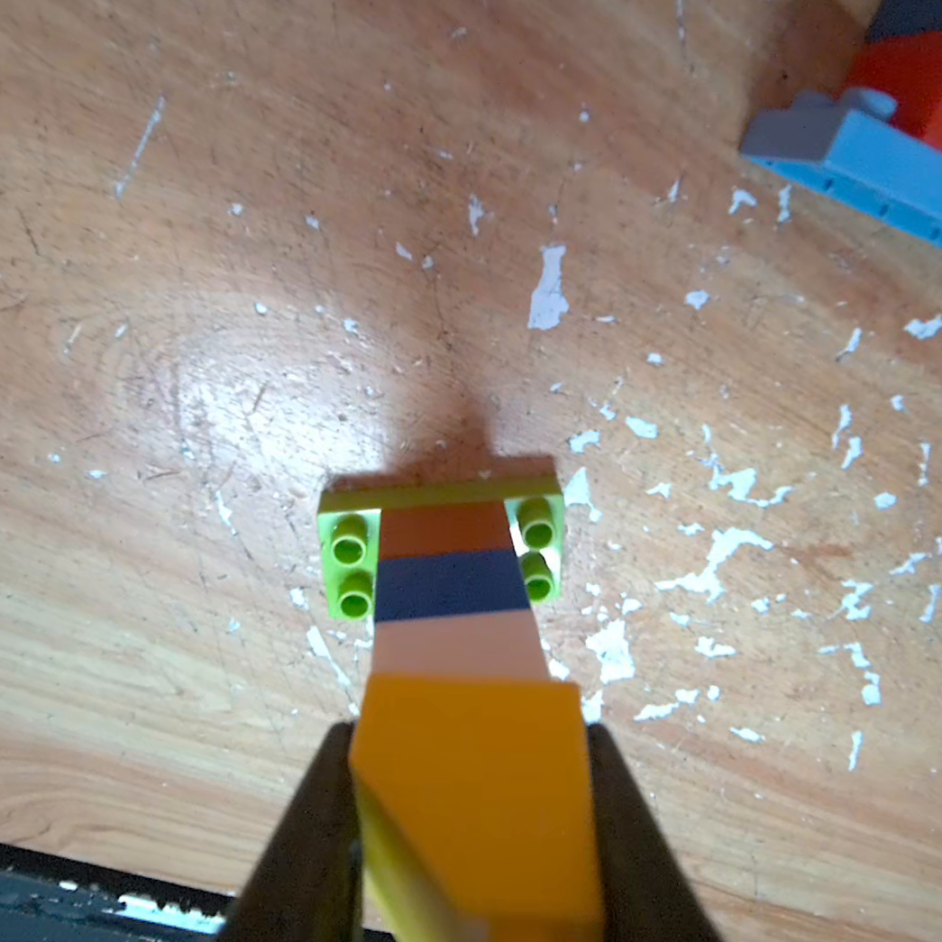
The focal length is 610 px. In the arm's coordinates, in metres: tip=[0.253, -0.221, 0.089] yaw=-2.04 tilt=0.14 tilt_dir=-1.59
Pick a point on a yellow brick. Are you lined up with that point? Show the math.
Yellow brick: pixel (475, 803)
Where the gripper would land: (441, 610)
Error right in the image ≈ -0.001 m
Error up in the image ≈ 0.014 m, after correcting for the viewing angle (in raw pixels, the point is below the landing spot)
Image right, in the arm's axes = (cos(yaw), sin(yaw)) = (cos(-2.04), sin(-2.04)) = (-0.452, -0.892)
Image up, in the arm's axes = (-sin(yaw), cos(yaw)) = (0.892, -0.452)
Move = error right × image right + error up × image up = -0.001 × (-0.452, -0.892) + 0.014 × (0.892, -0.452) = (0.013, -0.005) m
Target = tip + move = (0.253, -0.221) + (0.013, -0.005) = (0.266, -0.226) m
Length of the move = √(0.013² + (-0.005)²) = 0.014 m
Lined up (within 0.02 m)? 0.014 < 0.02, so yes
